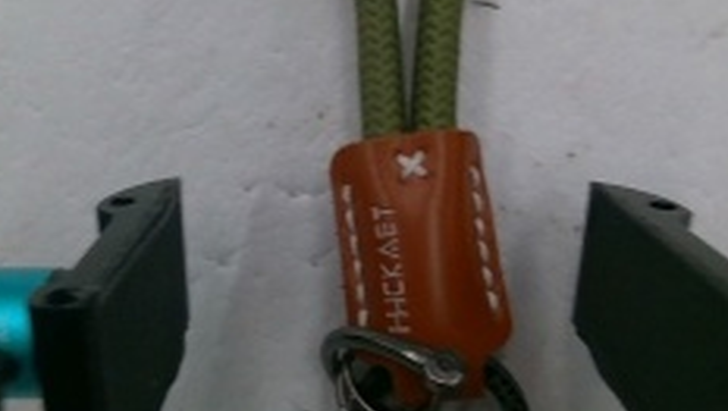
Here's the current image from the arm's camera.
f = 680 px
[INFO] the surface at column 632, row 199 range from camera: 9 centimetres
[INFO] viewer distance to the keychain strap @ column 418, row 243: 10 centimetres
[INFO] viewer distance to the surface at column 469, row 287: 10 centimetres
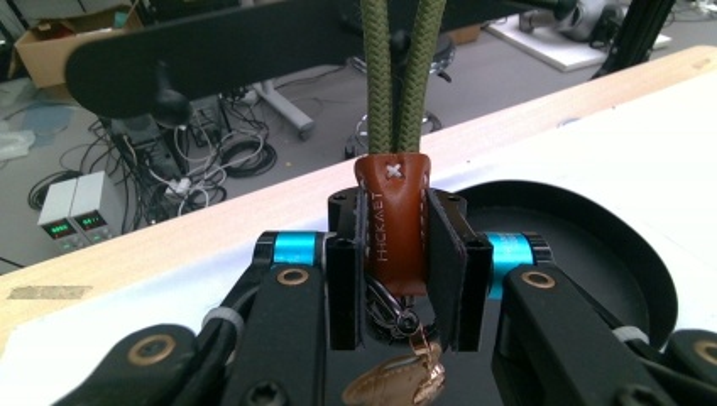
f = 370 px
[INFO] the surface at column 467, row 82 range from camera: 193 centimetres
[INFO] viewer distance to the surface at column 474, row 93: 184 centimetres
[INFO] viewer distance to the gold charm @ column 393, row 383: 10 centimetres
